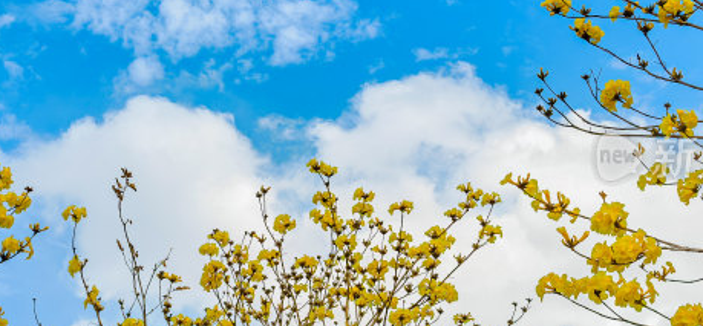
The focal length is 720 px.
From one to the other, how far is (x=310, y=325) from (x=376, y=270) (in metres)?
0.84

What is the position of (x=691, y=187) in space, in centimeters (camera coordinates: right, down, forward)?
(150, 11, 325)

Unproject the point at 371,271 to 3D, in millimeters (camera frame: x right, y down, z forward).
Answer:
(167, 944, 6259)

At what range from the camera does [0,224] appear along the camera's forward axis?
11.8ft

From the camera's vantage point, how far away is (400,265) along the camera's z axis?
6002 millimetres

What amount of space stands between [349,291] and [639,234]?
133 inches

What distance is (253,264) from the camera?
6206 mm

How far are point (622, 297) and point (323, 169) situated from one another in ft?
11.3

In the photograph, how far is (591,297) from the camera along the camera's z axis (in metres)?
2.87

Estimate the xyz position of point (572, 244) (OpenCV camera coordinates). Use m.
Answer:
(0.84, 0.31, 2.79)

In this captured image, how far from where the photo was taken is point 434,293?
19.0ft

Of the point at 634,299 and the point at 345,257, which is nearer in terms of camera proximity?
the point at 634,299

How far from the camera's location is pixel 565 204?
2.91m

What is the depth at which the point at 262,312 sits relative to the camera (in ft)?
19.5

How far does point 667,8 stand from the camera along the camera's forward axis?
340 cm

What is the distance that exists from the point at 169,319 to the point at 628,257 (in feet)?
13.3

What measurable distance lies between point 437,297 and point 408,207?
0.85m

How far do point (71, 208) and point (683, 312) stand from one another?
3899mm

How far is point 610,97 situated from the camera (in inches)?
135
